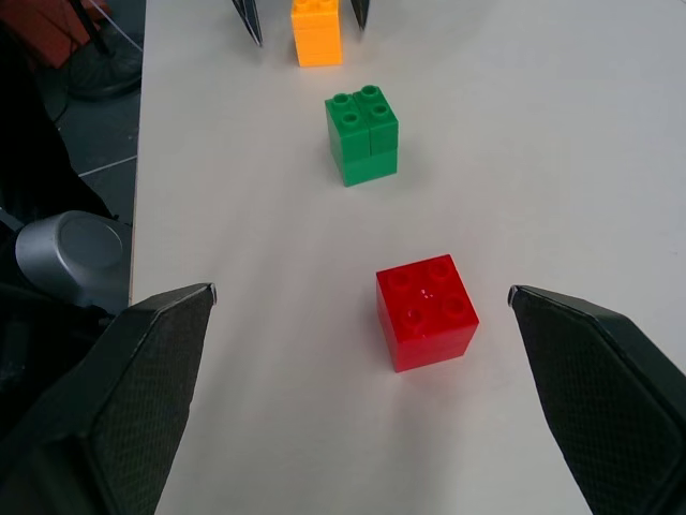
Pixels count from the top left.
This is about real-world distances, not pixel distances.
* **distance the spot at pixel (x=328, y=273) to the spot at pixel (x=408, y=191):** 0.07 meters.
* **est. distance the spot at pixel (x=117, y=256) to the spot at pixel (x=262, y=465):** 0.31 meters.
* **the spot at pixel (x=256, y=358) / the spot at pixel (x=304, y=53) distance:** 0.21 meters.
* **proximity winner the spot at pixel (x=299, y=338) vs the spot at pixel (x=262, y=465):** The spot at pixel (x=262, y=465).
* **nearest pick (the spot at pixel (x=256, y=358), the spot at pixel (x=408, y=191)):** The spot at pixel (x=256, y=358).
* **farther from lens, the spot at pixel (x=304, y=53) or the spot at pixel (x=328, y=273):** The spot at pixel (x=304, y=53).
